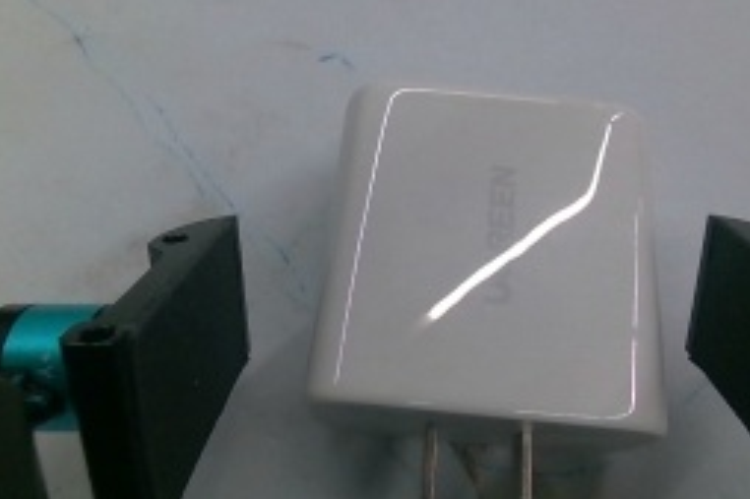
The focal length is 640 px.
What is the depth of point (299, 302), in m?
0.11
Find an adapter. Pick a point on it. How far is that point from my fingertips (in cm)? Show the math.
Where the fingertips would meet: pixel (468, 293), depth ≈ 11.4 cm
Adapter: pixel (488, 341), depth ≈ 8.3 cm
Forward = object depth - fingertip depth = 8.3 - 11.4 = -3.1 cm
Right of the fingertips ≈ 0.0 cm
Down from the fingertips ≈ 0.4 cm
Straight-line distance = √(forward² + right² + down²) = √((-3.1)² + 0.0² + 0.4²) = 3.1 cm
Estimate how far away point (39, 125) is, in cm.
12.2
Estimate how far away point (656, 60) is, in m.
0.13
